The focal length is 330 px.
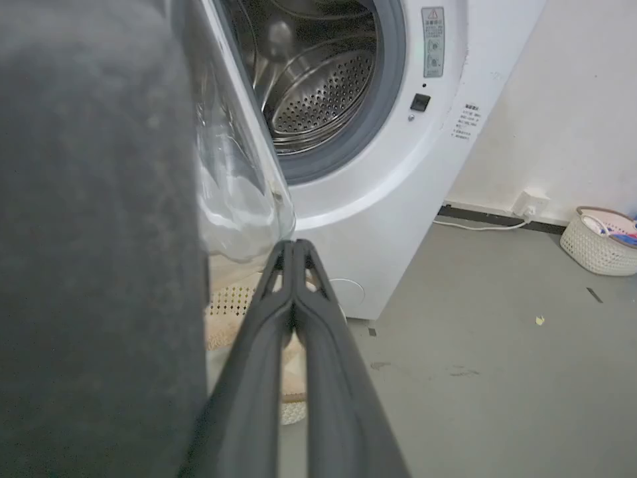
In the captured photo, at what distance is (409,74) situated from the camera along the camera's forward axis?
1.449 feet

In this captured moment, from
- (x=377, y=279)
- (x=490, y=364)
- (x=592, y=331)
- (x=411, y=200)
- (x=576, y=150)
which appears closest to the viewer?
(x=411, y=200)

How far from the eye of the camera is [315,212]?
1.799 feet

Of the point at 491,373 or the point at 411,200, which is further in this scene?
the point at 491,373

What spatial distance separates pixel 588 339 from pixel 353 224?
832mm

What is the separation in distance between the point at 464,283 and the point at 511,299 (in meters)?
0.143

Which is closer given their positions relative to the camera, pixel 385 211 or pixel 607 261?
pixel 385 211

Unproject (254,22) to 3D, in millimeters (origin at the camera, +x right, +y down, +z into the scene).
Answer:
(-135, -456, 679)

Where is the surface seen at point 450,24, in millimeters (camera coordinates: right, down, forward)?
(164, -266, 406)

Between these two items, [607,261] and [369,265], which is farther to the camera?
[607,261]

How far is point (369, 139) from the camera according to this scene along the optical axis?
488mm

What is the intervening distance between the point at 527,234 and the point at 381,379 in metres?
0.969

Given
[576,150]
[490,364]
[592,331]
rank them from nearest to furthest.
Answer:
[490,364], [592,331], [576,150]

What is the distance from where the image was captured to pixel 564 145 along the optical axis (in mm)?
1082

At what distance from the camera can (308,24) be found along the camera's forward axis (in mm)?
682

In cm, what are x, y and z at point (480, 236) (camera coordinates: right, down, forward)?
(58.1, -1.0, 118.1)

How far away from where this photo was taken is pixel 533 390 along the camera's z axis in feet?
2.358

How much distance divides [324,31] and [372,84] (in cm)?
31.6

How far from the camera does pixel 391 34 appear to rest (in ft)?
1.333

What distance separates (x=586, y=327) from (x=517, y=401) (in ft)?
1.410

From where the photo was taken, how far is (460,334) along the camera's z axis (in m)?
0.800

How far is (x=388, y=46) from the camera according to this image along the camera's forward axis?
41.5 centimetres

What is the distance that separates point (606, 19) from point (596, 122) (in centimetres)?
30.1
